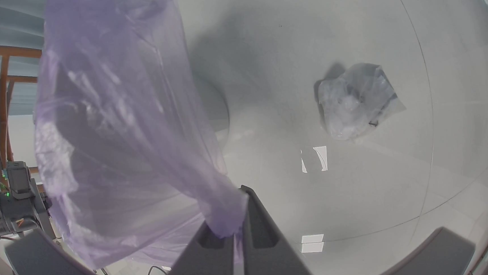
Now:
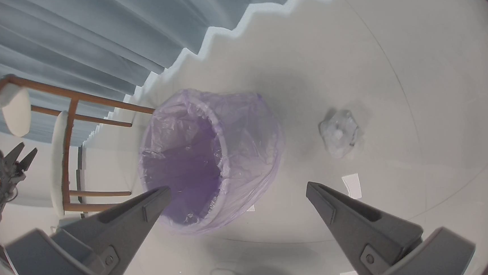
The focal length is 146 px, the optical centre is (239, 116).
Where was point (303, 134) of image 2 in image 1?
[290, 97]
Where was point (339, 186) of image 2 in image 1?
[332, 177]
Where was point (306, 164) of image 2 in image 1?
[289, 143]
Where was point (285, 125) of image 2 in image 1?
[263, 80]
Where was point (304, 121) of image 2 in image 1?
[294, 77]
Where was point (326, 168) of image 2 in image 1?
[318, 151]
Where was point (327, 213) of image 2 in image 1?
on the gripper
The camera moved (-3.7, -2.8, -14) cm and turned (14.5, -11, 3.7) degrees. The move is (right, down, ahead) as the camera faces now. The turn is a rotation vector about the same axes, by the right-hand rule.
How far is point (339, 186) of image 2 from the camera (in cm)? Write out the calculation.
Match in image 1: (332, 177)
Lens distortion: too large to triangulate
Depth by eye ≈ 28.4 cm
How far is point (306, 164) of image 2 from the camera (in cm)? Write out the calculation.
Match in image 1: (289, 143)
Lens distortion: too large to triangulate
Depth by eye ≈ 33.2 cm
